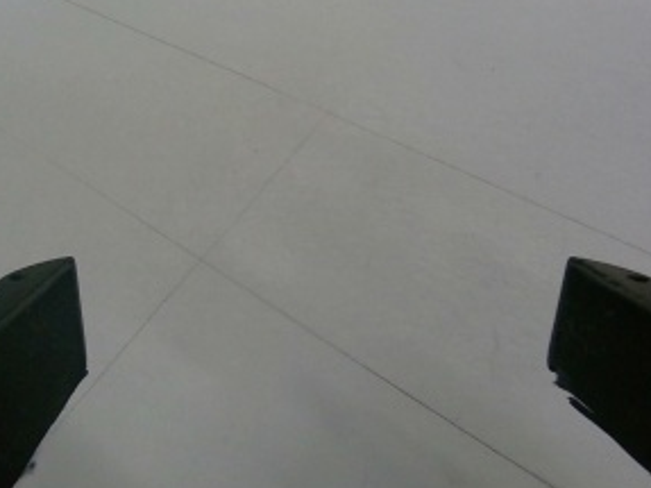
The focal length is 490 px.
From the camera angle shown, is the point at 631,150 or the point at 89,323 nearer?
the point at 89,323

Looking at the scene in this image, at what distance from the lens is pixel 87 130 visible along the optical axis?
0.232 meters

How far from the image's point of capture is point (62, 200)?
210mm

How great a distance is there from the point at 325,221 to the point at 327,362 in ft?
0.191

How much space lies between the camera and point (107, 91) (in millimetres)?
244

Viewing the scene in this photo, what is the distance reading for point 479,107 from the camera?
0.230 m

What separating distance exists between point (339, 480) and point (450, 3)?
0.238 metres

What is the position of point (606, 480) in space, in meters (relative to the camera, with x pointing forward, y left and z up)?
(0.154, -0.082, -0.069)

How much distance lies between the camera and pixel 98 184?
0.214 metres

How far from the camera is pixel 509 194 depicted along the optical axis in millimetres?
207

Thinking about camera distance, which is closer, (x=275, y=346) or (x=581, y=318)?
(x=581, y=318)

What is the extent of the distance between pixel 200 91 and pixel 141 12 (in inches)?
3.24

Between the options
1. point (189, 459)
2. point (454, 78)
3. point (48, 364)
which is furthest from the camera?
point (454, 78)

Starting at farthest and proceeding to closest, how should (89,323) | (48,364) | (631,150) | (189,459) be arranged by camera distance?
(631,150), (89,323), (189,459), (48,364)

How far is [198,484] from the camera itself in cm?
15.3

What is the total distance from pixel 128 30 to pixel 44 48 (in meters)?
0.050

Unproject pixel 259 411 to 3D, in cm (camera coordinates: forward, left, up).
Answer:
(16.4, 2.2, -5.6)

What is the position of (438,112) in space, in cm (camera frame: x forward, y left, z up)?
(23.0, -5.0, 5.9)

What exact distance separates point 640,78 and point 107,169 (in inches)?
9.63

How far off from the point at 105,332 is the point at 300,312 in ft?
0.244

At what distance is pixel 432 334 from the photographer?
6.99 inches

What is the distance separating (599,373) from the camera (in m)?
0.087

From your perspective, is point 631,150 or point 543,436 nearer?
point 543,436
